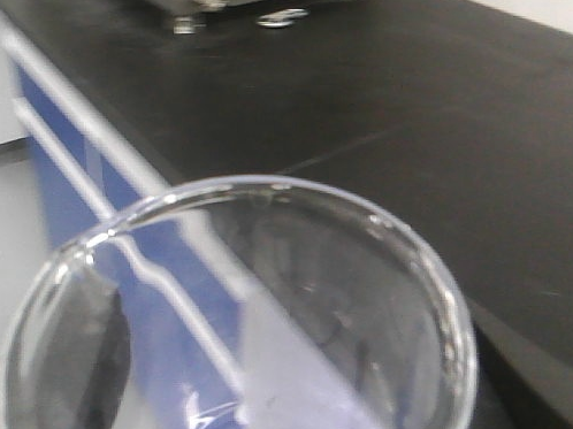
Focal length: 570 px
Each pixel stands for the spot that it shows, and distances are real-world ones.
**Question:** How far are the spot at pixel (354, 77) and the spot at pixel (39, 290) from each other?
**Answer:** Approx. 27.8 inches

**Question:** Say the depth of the spot at pixel (525, 58).
**Answer:** Approx. 33.6 inches

**Question:** What's the distance from my viewpoint to the spot at pixel (366, 208)?
**Answer:** Approx. 4.6 inches

**Question:** How far away does the spot at pixel (354, 77) sit from the point where this was shot?
**Answer:** Approx. 30.2 inches

**Question:** The spot at pixel (4, 382): less than 6 inches from camera?
**Answer:** Yes

